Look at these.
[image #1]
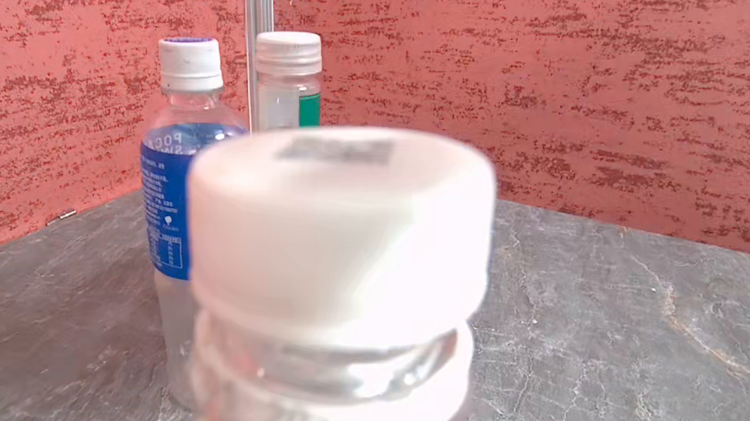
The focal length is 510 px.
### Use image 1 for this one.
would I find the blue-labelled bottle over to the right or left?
left

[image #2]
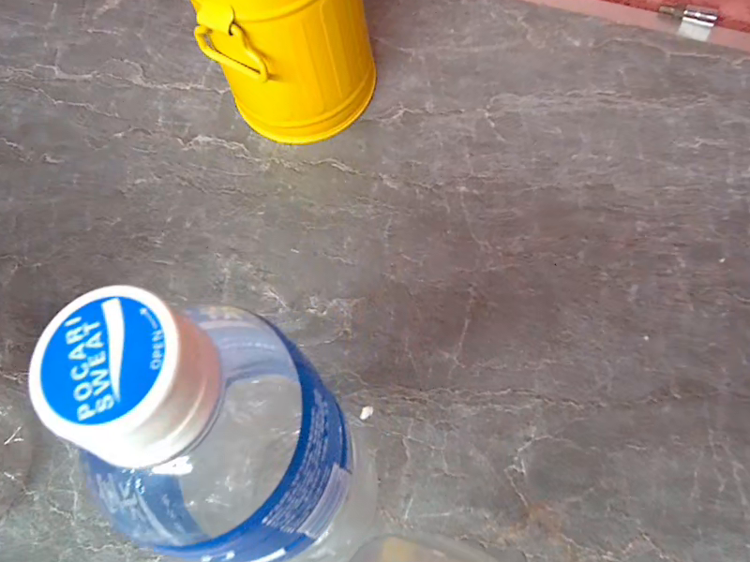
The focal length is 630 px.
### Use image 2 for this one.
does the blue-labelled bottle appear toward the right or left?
left

